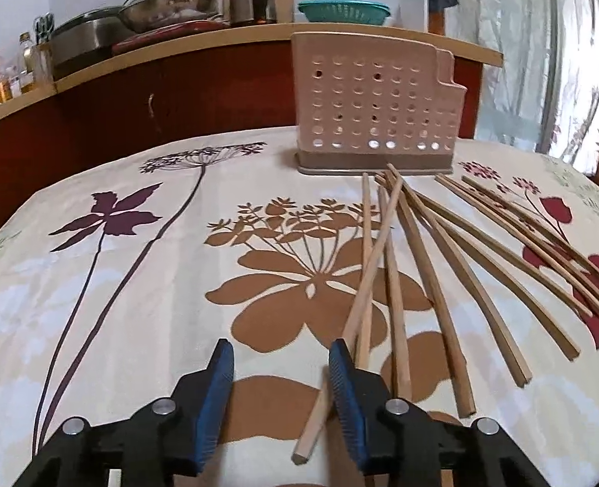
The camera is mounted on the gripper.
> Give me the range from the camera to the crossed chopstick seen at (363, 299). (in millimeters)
about 167 millimeters
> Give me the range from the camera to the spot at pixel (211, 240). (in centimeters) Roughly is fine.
about 22 centimeters
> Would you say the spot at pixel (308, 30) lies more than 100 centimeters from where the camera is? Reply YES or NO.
NO
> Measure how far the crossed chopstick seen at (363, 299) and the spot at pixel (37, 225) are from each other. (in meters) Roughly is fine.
about 0.36 meters
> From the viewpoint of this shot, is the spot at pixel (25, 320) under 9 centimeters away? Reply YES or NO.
NO
